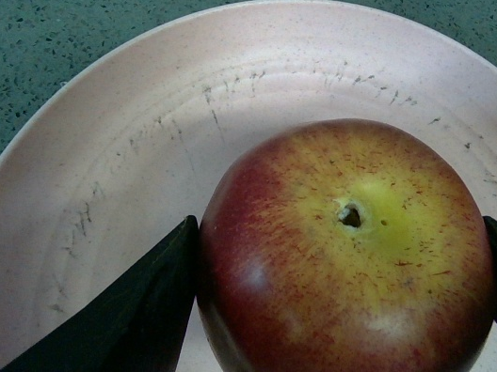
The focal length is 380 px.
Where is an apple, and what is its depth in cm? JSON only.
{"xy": [347, 259], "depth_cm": 7.4}
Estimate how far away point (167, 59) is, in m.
0.15
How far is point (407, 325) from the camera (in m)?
0.07
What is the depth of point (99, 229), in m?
0.13
